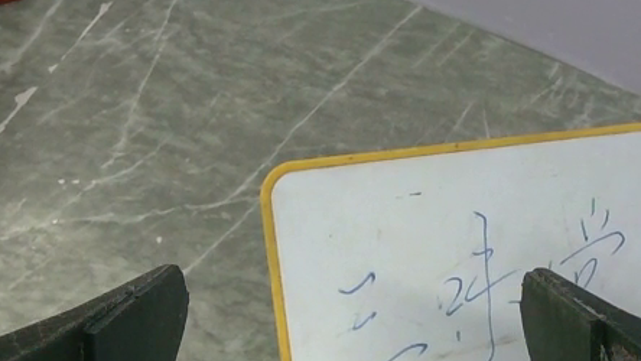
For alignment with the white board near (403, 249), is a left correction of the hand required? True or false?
False.
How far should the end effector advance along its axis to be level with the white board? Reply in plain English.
The forward distance from the fingertips along the gripper's pointing direction to the white board is 12.5 centimetres.
